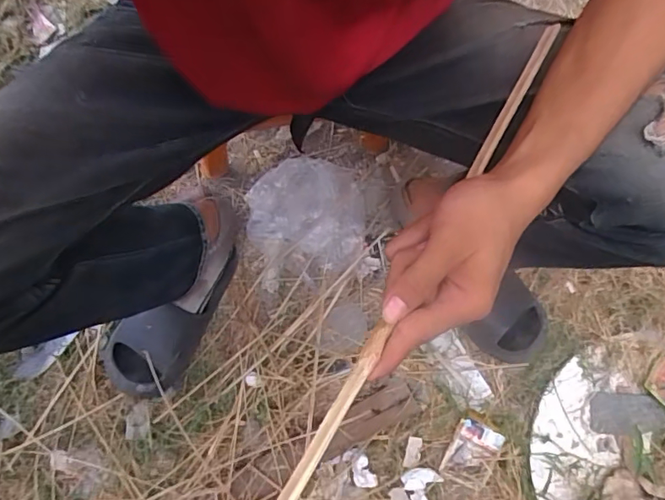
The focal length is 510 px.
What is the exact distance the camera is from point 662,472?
2.440ft

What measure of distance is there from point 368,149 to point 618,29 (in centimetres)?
54.2

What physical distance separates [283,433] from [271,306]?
0.646 ft

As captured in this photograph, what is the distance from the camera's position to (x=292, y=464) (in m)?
0.754

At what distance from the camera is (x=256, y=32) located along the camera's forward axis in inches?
14.87

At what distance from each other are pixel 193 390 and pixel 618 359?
0.657 meters

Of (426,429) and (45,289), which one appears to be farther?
(426,429)

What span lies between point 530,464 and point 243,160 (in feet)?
2.171

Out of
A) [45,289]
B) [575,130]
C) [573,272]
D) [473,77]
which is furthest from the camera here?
[573,272]

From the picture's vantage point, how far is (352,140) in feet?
2.930

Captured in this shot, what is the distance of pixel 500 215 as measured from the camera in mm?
320

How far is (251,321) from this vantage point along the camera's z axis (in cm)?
81.7

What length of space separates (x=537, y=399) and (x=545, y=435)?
0.052m

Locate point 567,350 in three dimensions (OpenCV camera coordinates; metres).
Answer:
(0.369, 0.157, 0.804)

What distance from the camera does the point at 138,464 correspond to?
0.756 m

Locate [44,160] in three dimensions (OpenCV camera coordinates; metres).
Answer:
(-0.231, -0.071, 0.411)

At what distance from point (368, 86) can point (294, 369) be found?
0.445m

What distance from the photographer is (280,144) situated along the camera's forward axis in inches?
34.68

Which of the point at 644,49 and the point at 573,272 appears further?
the point at 573,272

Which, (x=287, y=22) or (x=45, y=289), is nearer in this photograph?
(x=287, y=22)

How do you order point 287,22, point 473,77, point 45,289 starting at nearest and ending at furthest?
point 287,22 → point 45,289 → point 473,77

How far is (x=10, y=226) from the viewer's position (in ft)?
1.242

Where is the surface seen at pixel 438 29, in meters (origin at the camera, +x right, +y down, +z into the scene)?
(0.105, -0.218, 0.506)
